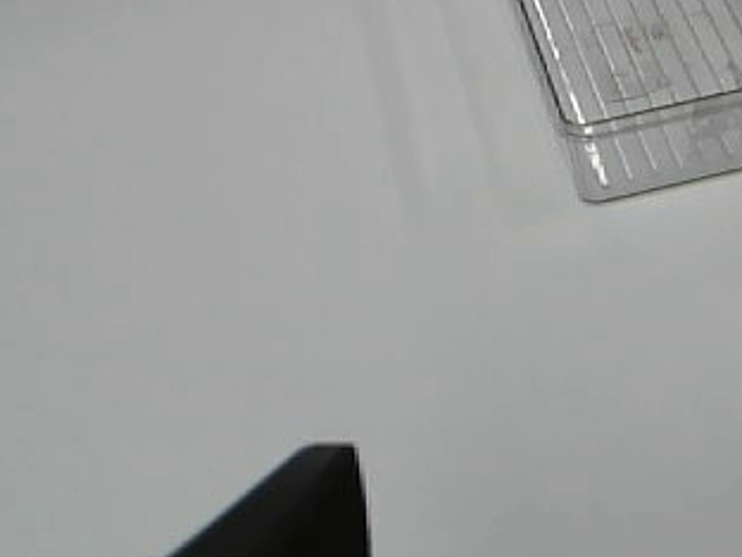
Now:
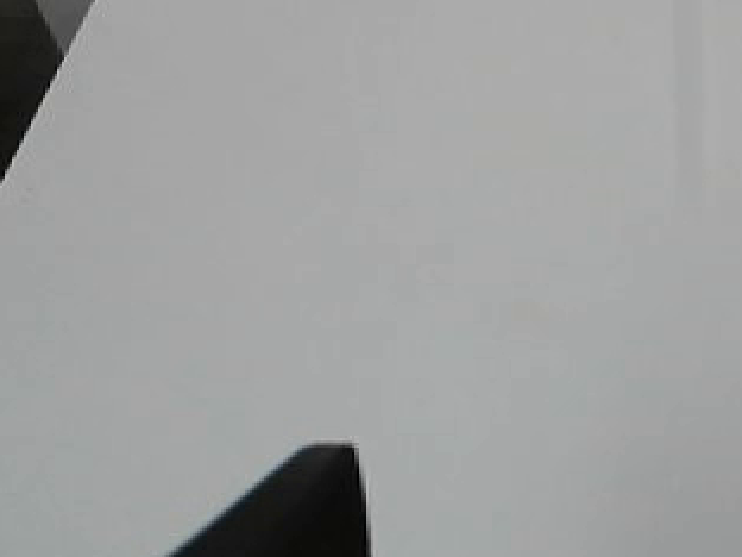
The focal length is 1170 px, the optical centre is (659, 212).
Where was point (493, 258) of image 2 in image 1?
[223, 335]
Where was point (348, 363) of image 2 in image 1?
[83, 485]
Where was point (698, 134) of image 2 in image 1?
[415, 161]
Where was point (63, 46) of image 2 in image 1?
out of view
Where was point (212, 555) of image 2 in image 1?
on the gripper
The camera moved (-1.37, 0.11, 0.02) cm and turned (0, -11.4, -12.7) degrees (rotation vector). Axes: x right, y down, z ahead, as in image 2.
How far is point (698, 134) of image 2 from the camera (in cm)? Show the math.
Match in image 1: (415, 161)
Lens distortion: small
Corrected for the turn = (415, 161) rotated by (0, 11.4, 12.7) degrees = (666, 136)
Disparity in x = 666 - 698 = -32 px
Pixels from centre = 666 - 659 = 7 px
Depth = (focal length * move right - pixels from centre * move ahead) / disparity = (1170 * (-1.37) - 7 * 0.02) / (-32) = (-1602.9 - 0.14) / (-32) = -1603.04 / (-32) = 50.1 cm
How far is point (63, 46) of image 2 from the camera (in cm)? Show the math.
Match in image 1: out of view, so can't triangulate
Estimated depth ~ 61.0 cm
